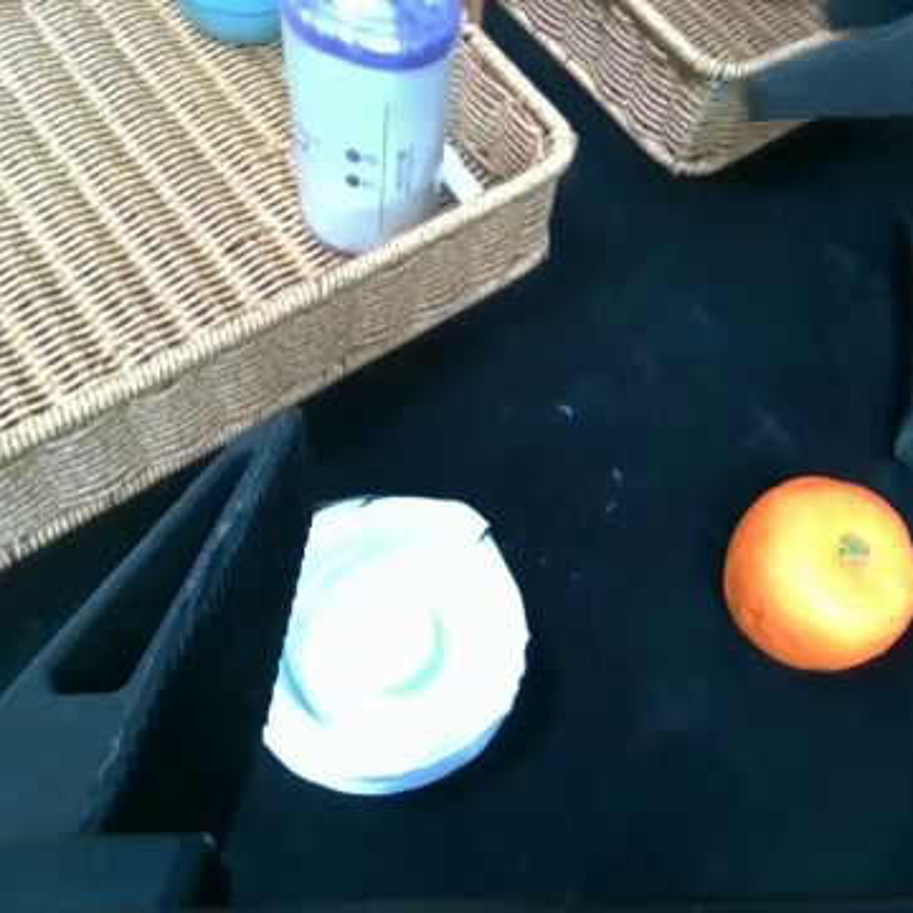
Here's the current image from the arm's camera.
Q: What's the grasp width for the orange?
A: 72 millimetres
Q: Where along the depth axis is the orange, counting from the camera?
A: 302 millimetres
